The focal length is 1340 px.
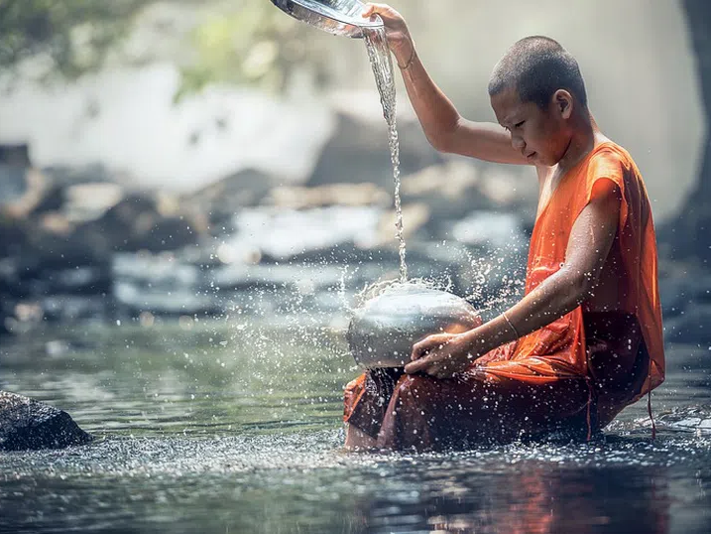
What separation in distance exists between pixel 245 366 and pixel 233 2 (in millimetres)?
19024

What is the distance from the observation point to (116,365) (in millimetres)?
10524

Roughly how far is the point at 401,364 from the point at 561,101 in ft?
3.64

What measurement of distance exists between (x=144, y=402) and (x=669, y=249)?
15.2 meters

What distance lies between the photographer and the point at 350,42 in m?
28.4

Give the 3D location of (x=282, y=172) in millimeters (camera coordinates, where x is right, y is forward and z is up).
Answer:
(-1414, 25762, 1825)

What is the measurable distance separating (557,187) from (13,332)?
11112 mm

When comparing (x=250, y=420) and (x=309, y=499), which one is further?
(x=250, y=420)

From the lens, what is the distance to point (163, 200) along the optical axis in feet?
77.9

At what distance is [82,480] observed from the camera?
477 centimetres

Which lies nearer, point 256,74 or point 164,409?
point 164,409

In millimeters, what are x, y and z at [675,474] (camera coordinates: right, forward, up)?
(1068, 4445, -692)

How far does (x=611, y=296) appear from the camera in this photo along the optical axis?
4.80 meters

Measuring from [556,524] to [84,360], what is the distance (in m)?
7.92

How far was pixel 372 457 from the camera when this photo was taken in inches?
191

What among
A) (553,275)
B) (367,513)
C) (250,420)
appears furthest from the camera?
(250,420)

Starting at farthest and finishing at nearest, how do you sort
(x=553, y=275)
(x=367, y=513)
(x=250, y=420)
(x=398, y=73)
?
(x=398, y=73), (x=250, y=420), (x=553, y=275), (x=367, y=513)

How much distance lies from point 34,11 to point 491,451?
57.1ft

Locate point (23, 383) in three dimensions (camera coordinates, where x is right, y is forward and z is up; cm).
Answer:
(-226, 911, -79)

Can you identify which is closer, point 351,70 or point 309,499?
point 309,499

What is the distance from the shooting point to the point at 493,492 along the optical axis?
4153 millimetres

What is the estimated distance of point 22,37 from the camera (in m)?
21.4

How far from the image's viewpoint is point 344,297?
1802 centimetres
